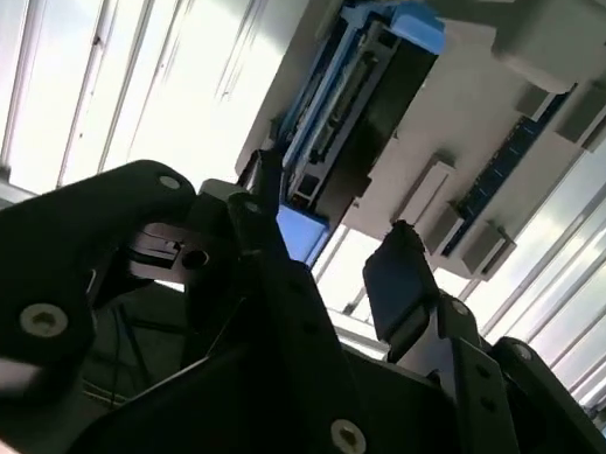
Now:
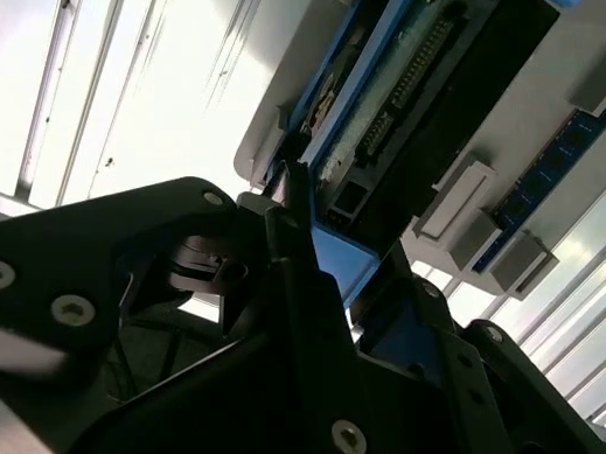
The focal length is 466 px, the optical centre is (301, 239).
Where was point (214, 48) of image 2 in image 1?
[216, 73]
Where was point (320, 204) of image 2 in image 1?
[287, 190]
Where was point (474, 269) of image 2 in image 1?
[443, 254]
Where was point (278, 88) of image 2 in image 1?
[270, 105]
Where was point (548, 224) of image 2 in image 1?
[509, 215]
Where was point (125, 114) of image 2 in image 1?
[145, 129]
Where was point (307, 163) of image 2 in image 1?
[281, 163]
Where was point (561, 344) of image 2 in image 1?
[532, 324]
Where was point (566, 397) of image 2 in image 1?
hidden
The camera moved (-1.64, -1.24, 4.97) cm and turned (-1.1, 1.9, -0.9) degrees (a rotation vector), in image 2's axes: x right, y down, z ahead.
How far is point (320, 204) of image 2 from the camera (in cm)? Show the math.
Same point in image 1: (287, 190)
Lens distortion: small
Without the rotation = (287, 190) rotated by (1.1, -1.9, 0.9) degrees = (272, 181)
Parallax in x = 272 − 320 = -48 px
Pixels from centre = 272 − 301 = -29 px
Depth = (focal length × move right − pixels from centre × move ahead) / parallax = (466 × (-1.64) − (-29) × 4.97) / (-48) = (-764.24 − (-144.13)) / (-48) = -620.11 / (-48) = 12.9 cm
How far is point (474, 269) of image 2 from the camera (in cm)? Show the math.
Same point in image 1: (443, 254)
Lens distortion: small
Without the rotation = (443, 254) rotated by (1.1, -1.9, 0.9) degrees = (426, 247)
Parallax in x = 426 − 474 = -48 px
Pixels from centre = 426 − 301 = 125 px
Depth = (focal length × move right − pixels from centre × move ahead) / parallax = (466 × (-1.64) − 125 × 4.97) / (-48) = (-764.24 − 621.25) / (-48) = -1385.49 / (-48) = 28.9 cm
